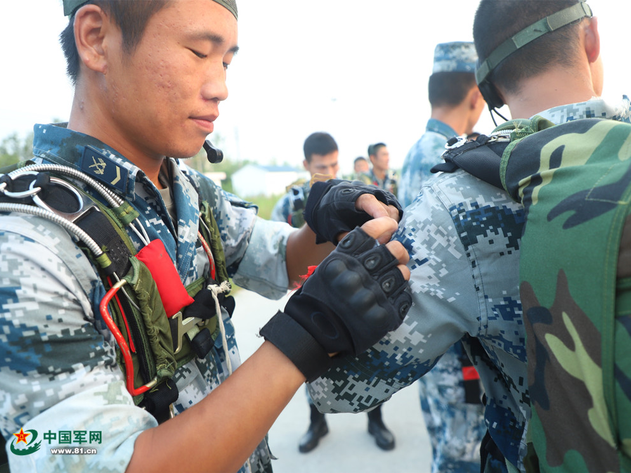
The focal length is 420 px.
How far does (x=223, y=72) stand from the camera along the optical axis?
1.32 meters

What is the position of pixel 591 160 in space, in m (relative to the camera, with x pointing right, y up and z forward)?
(0.54, 0.15, 0.82)

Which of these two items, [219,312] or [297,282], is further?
[297,282]

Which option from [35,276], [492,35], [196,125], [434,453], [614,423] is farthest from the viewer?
[434,453]

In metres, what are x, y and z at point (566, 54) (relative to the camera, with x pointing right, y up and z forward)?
(0.88, 0.64, 1.47)

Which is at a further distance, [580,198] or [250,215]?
[250,215]

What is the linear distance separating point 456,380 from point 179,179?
193 centimetres

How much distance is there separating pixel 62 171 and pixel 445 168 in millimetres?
1059

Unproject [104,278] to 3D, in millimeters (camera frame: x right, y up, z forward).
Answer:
(-537, -108, 1096)

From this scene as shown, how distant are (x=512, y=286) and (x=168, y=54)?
111 centimetres

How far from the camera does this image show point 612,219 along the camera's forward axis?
2.37ft

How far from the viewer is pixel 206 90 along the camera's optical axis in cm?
129

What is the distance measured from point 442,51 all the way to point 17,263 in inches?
130

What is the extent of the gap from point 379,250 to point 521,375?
517mm

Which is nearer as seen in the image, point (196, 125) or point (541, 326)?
point (541, 326)

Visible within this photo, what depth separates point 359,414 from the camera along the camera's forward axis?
12.8ft

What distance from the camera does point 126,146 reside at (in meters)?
1.36

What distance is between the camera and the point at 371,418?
3532mm

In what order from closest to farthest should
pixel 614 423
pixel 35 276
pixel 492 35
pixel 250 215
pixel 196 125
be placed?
pixel 614 423
pixel 35 276
pixel 196 125
pixel 492 35
pixel 250 215

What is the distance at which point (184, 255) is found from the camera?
1382 millimetres

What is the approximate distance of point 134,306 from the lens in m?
1.11

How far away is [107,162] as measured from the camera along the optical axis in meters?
1.25
